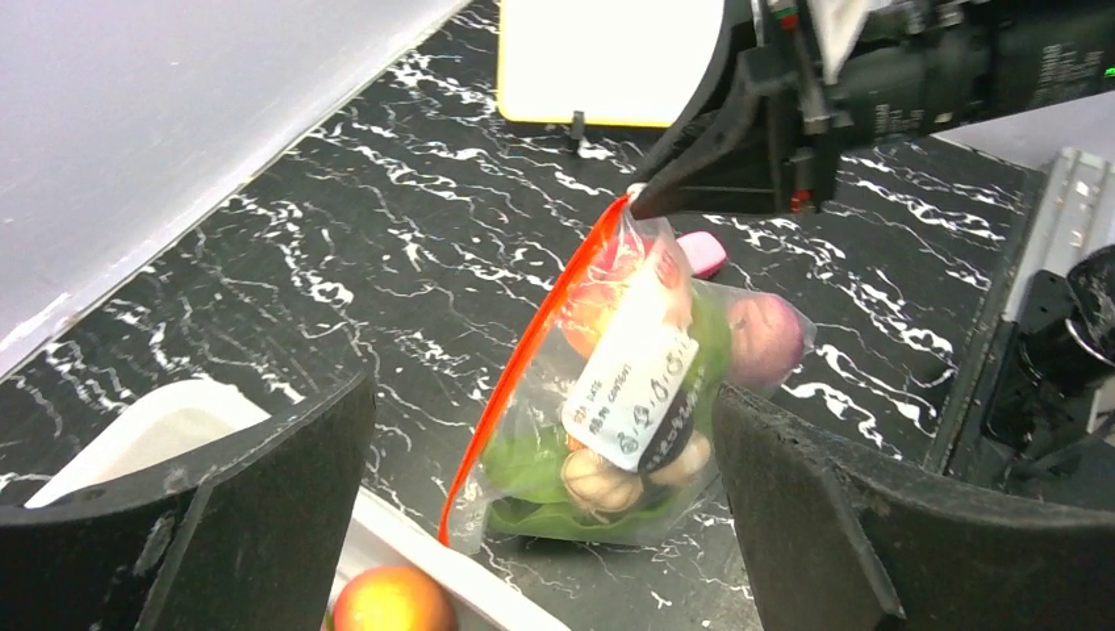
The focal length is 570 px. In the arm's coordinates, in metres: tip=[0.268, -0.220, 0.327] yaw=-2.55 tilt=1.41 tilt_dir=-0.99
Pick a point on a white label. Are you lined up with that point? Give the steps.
White label: pixel (633, 381)
Where the gripper would land, going straight down: (534, 563)
Error right in the image ≈ 0.052 m
Error up in the image ≈ 0.071 m
Image right, in the arm's axes = (cos(yaw), sin(yaw)) = (cos(-2.55), sin(-2.55)) = (-0.830, -0.558)
Image up, in the arm's axes = (-sin(yaw), cos(yaw)) = (0.558, -0.830)
Move = error right * image right + error up * image up = 0.052 * (-0.830, -0.558) + 0.071 * (0.558, -0.830) = (-0.004, -0.088) m
New position = tip + move = (0.268, -0.220) + (-0.004, -0.088) = (0.264, -0.308) m
Length of the move = sqrt((-0.004)^2 + (-0.088)^2) = 0.088 m
Lined up (within 0.02 m)? 0.088 >= 0.02, so no
